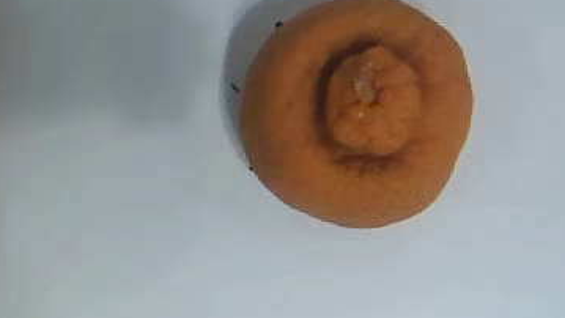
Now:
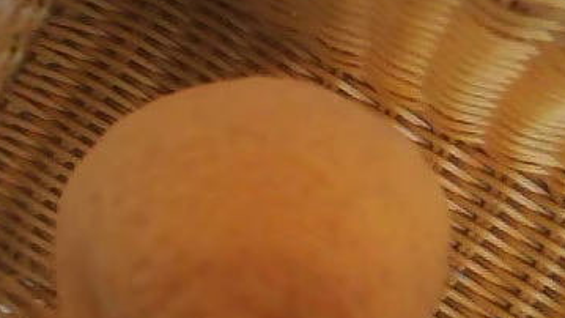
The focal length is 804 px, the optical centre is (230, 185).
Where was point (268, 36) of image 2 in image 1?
out of view
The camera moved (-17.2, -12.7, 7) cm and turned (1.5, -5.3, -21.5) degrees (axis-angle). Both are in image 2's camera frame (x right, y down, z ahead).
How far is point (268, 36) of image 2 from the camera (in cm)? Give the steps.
Same point in image 1: out of view, so can't triangulate
Depth by eye ≈ 27.3 cm
